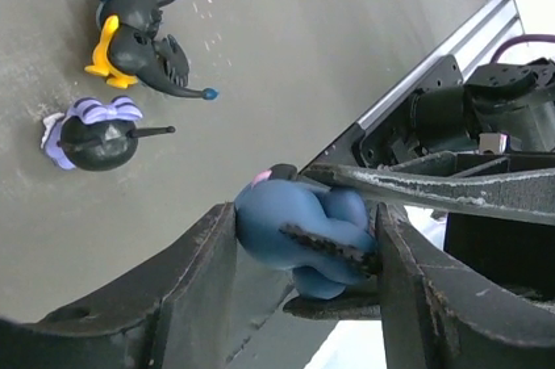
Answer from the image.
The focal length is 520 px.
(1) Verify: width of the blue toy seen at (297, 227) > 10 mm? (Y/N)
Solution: Y
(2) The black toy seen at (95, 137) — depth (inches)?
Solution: approximately 9.4 in
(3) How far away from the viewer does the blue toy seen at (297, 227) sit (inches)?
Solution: approximately 5.2 in
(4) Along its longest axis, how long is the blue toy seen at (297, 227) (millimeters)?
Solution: approximately 41 mm
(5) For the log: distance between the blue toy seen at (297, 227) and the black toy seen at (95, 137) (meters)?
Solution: approximately 0.147 m
